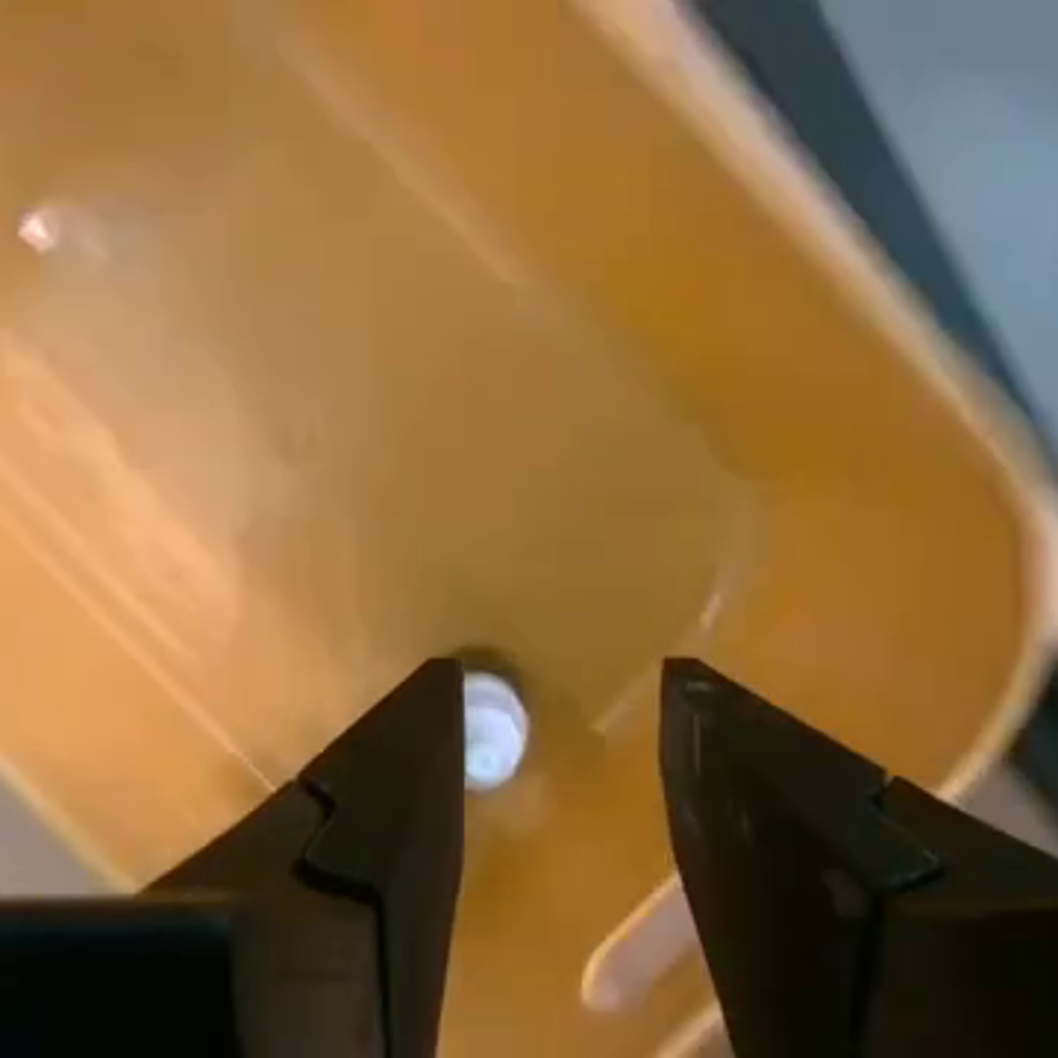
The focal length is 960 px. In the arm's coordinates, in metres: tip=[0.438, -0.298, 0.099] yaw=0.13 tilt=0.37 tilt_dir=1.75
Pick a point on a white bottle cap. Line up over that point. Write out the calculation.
White bottle cap: at (489, 730)
Going straight down, the gripper lands at: (537, 623)
Gap right in the image ≈ -0.010 m
Gap up in the image ≈ -0.021 m
Image right, in the arm's axes = (cos(yaw), sin(yaw)) = (cos(0.13), sin(0.13)) = (0.992, 0.130)
Image up, in the arm's axes = (-sin(yaw), cos(yaw)) = (-0.130, 0.992)
Move = gap right × image right + gap up × image up = -0.010 × (0.992, 0.130) + (-0.021) × (-0.130, 0.992) = (-0.007, -0.022) m
Goal = tip + move = (0.438, -0.298) + (-0.007, -0.022) = (0.431, -0.320) m
Distance to move = √((-0.007)² + (-0.022)²) = 0.023 m
Already lined up (within 0.02 m)? 0.023 ≥ 0.02, so no
